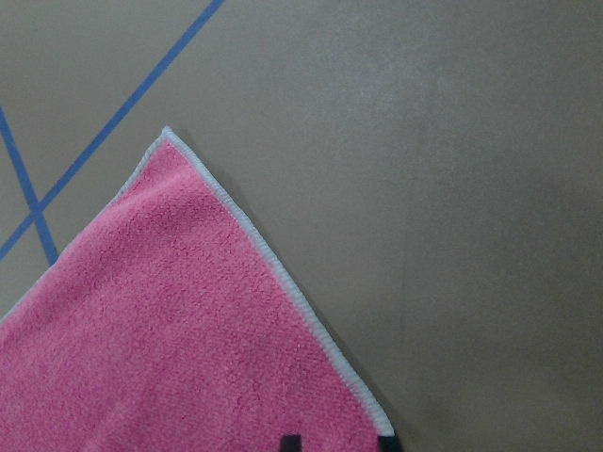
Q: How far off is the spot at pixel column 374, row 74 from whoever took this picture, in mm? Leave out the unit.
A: 218
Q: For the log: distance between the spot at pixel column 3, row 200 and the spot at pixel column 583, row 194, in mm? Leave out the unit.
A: 395
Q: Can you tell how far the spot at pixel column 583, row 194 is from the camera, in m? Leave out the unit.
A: 0.161
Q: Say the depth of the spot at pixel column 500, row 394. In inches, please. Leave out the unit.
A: 6.1
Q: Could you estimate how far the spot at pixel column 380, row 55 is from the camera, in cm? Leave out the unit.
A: 22.0
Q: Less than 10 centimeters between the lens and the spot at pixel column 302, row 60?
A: nope
